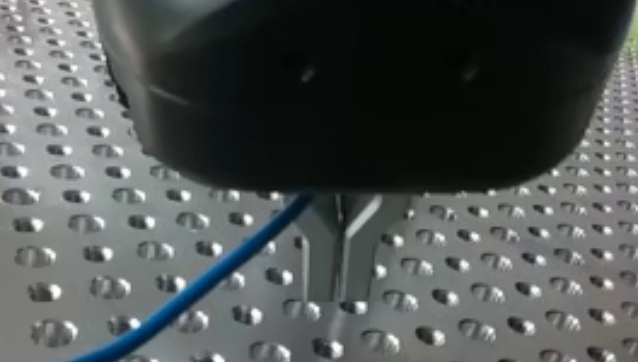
Operator: What is the distance between the camera and pixel x=1, y=215, in centimetres? Digits only.
Robot: 17.8
Operator: What's the z-distance of pixel x=586, y=218 from the camera, in centimetres? Digits only.
Robot: 26.0
Operator: in the picture how much farther away pixel x=419, y=215 is than pixel x=61, y=254
Give it in centimetres. Digits only.
Robot: 6.2
Operator: What's the range from the camera to pixel x=175, y=199, in centimetres? Digits only.
Robot: 21.2
